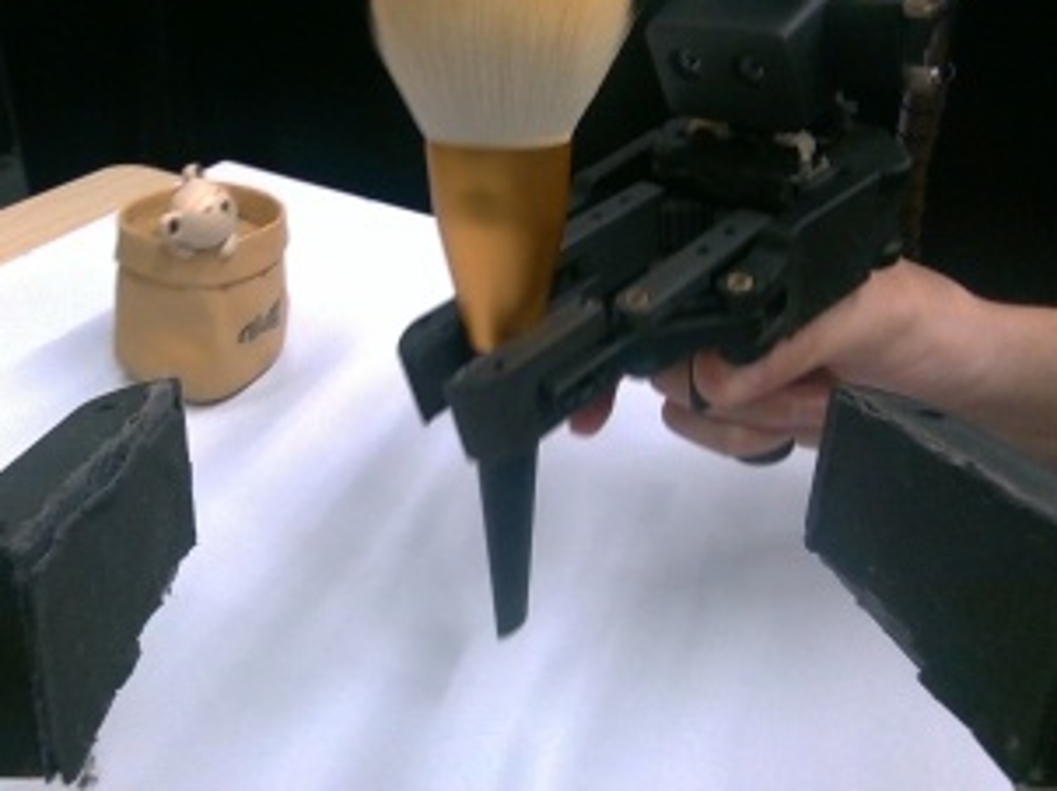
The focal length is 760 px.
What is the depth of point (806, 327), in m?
0.189
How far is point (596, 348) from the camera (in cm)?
16.9
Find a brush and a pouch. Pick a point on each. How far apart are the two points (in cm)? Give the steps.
Brush: pixel (498, 250), depth ≈ 15.9 cm
Pouch: pixel (197, 302), depth ≈ 32.3 cm
Offset across the image ≈ 11.4 cm
Depth offset = 32.3 - 15.9 = 16.4 cm
Distance = sqrt(offset across the image^2 + depth offset^2) = sqrt(11.4^2 + 16.4^2) = 20.0 cm
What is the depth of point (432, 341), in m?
0.178
